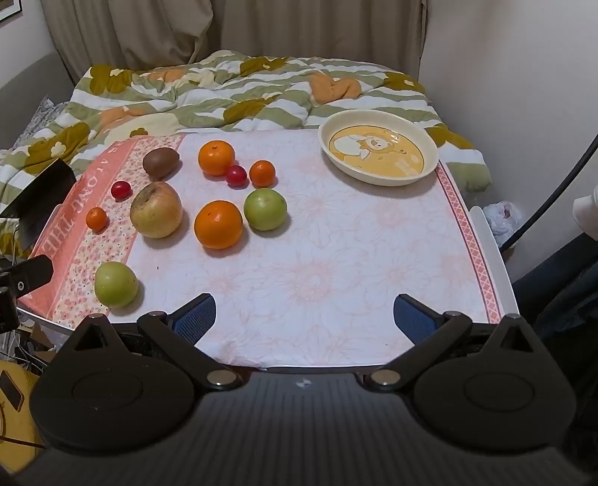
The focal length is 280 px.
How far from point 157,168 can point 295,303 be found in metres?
0.300

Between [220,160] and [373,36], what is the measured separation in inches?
55.44

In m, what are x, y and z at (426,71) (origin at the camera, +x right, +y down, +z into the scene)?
(0.655, -0.867, 1.124)

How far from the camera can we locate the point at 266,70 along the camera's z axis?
1097mm

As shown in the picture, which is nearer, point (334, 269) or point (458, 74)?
point (334, 269)

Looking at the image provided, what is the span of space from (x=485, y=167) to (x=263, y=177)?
577 millimetres

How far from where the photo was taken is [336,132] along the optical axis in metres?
0.461

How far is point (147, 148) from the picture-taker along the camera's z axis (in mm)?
464

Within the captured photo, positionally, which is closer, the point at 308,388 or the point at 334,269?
the point at 308,388

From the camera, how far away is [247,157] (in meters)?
0.436

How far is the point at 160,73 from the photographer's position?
3.216 feet

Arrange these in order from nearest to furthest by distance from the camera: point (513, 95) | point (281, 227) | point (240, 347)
point (240, 347)
point (281, 227)
point (513, 95)

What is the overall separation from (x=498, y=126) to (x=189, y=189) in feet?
3.138

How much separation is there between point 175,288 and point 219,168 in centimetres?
18.8

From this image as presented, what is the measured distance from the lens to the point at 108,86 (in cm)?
86.8

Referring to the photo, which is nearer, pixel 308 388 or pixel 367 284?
pixel 308 388

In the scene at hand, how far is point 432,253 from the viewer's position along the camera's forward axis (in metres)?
0.328

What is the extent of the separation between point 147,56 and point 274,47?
2.343ft

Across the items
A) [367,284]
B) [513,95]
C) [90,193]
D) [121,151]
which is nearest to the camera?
[367,284]

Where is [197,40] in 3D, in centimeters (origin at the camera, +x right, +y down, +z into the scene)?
(-52.3, -102.0, 107.6)

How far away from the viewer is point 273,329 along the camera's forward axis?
0.903 feet

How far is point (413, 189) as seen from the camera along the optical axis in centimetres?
39.4

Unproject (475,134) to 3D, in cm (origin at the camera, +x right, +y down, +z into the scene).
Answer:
(67.9, -40.9, 86.3)
